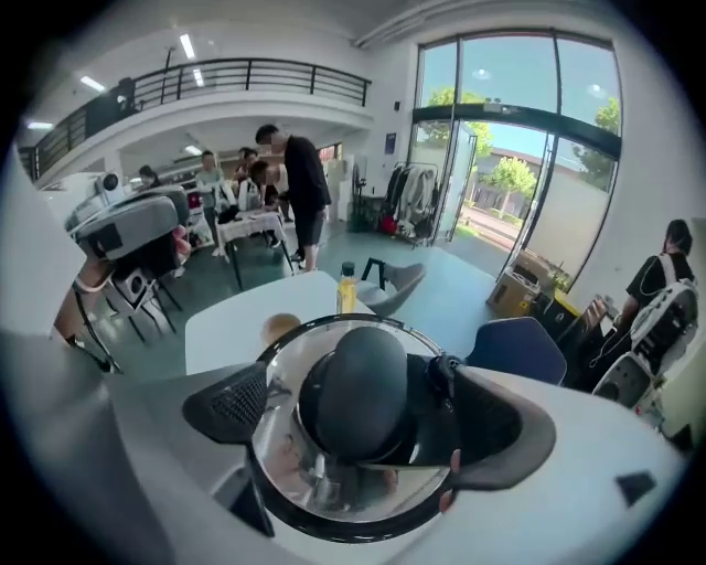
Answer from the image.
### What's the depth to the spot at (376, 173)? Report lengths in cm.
It's 427.6 cm away.

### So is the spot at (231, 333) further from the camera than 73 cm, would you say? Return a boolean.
False

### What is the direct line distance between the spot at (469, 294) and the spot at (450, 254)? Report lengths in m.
It's about 1.535 m.

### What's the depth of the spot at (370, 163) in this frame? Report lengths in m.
Somewhere near 4.337 m.

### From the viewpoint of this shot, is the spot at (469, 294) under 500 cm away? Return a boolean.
True

